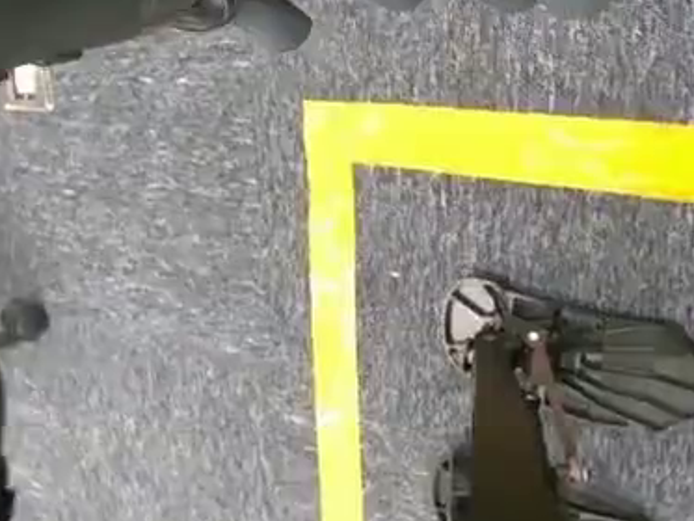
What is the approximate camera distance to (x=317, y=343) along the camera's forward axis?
0.80 meters

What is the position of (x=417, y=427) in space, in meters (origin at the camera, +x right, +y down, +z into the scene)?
(0.068, 0.158, 0.756)

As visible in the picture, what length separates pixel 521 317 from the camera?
0.65 meters

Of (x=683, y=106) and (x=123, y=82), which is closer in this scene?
(x=683, y=106)

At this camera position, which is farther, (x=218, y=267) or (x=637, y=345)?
(x=218, y=267)

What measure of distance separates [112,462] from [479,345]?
0.64 metres

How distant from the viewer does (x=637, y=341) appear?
593mm

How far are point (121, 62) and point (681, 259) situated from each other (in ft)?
1.97

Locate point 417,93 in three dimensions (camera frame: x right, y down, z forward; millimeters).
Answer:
(60, -139, 663)

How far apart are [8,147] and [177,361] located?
1.120ft

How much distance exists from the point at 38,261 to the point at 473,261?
0.61m

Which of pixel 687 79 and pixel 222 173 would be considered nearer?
pixel 687 79

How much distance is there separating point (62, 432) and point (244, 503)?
0.32 meters

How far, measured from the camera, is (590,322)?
61.3 centimetres

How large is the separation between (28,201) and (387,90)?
0.54m

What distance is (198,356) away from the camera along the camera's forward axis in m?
0.91

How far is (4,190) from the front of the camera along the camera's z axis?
1.03 m

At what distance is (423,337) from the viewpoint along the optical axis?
28.54 inches

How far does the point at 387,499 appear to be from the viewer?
804 millimetres

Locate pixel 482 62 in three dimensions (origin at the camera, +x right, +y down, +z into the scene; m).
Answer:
(0.108, -0.157, 0.621)

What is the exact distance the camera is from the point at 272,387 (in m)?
0.86
